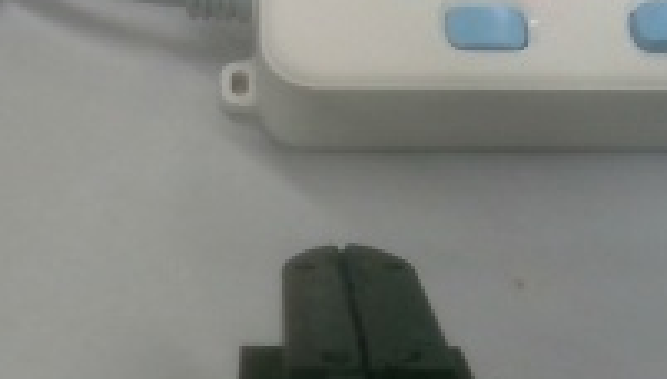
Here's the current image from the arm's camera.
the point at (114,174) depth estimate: 6.8 in.
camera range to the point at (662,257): 7.1 in.
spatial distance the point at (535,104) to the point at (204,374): 3.7 in.
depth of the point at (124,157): 6.9 in.
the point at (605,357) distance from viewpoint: 6.6 in.
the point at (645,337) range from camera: 6.7 in.
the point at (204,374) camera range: 6.1 in.
